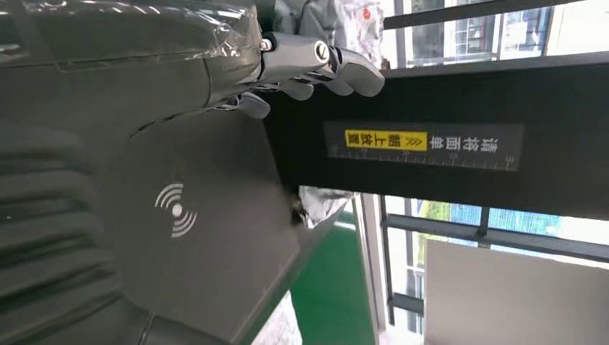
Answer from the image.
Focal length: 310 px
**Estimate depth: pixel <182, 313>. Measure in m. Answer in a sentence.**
The camera is separated from pixel <182, 313> by 0.343 metres.

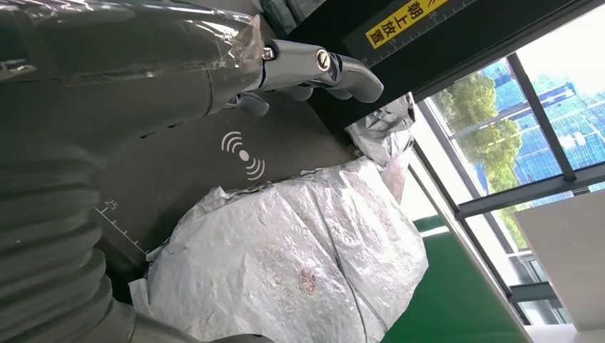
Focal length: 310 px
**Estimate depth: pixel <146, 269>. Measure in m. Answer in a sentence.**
The camera is separated from pixel <146, 269> by 0.208 metres.

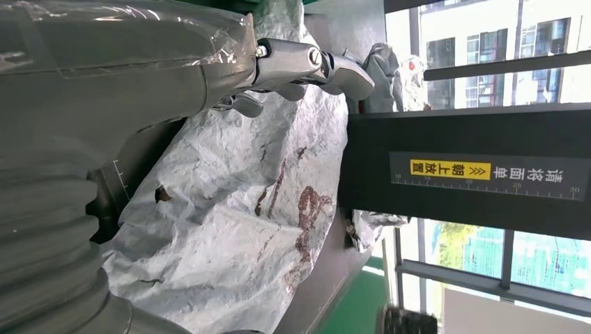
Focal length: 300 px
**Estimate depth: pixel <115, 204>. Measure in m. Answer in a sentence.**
The camera is separated from pixel <115, 204> by 0.206 metres.

